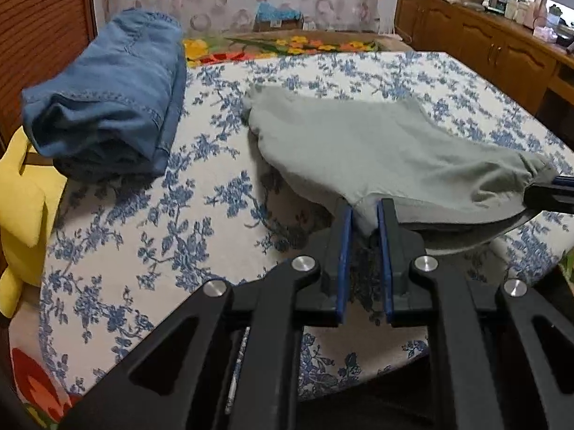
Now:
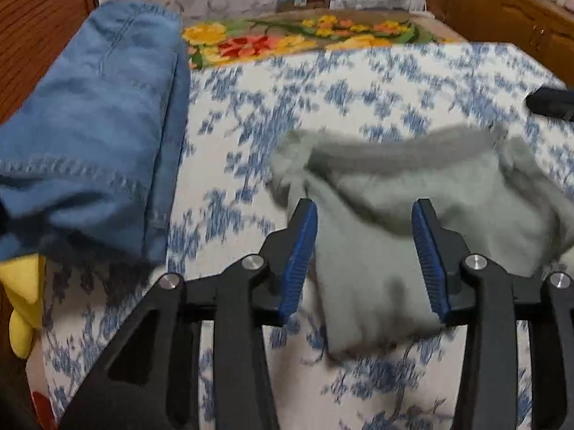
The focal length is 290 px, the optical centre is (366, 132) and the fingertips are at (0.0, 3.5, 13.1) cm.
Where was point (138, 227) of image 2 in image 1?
[152, 144]
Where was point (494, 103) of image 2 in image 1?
[412, 90]
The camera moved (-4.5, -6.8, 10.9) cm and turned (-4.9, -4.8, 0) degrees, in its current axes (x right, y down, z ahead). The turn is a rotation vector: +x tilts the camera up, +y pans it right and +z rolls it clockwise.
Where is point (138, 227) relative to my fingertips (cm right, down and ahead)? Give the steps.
Same point in image 1: (152, 144)
Lens distortion: too large to triangulate
Depth ≈ 12.9 cm
Right of the camera ≈ -13.9 cm
Down from the camera ≈ 5.8 cm
Offset = (right, down, depth) − fingertips = (-13.9, 5.8, 12.9) − (0.0, 3.5, 13.1) = (-13.9, 2.3, -0.2) cm
Would closing now pinch that exact spot? no
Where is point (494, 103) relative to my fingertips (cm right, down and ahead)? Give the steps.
Same point in image 1: (412, 90)
Lens distortion: too large to triangulate
Depth ≈ 32.2 cm
Right of the camera ≈ 15.3 cm
Down from the camera ≈ -3.5 cm
Offset = (right, down, depth) − fingertips = (15.3, -3.5, 32.2) − (0.0, 3.5, 13.1) = (15.3, -7.0, 19.1) cm
Would closing now pinch that exact spot? no
